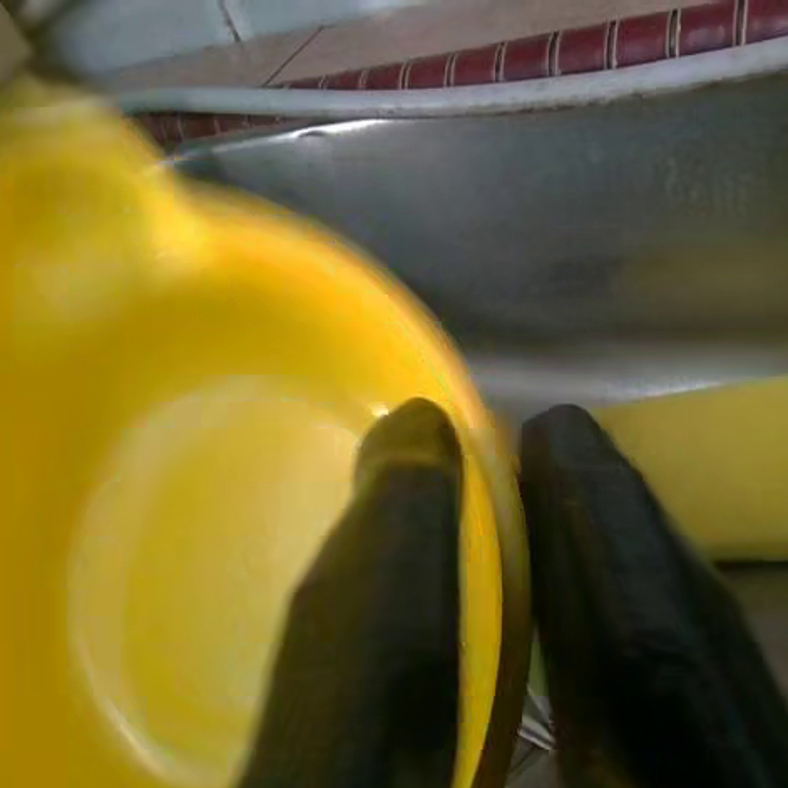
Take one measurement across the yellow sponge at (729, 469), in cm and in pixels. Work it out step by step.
Real size: about 6.7 cm
Edges: (716, 386), (745, 561)
Apparent size = sqrt((745 - 716)^2 + (561 - 386)^2) = 177 px
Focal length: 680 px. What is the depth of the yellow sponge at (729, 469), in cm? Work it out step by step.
Depth = focal length * real size / apparent size = 680 * 6.7 / 177 = 25.7 cm
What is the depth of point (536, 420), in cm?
8.5
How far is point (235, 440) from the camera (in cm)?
14.1
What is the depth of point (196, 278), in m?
0.125
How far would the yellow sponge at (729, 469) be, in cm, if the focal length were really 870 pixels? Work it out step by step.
Depth = focal length * real size / apparent size = 870 * 6.7 / 177 = 32.9 cm
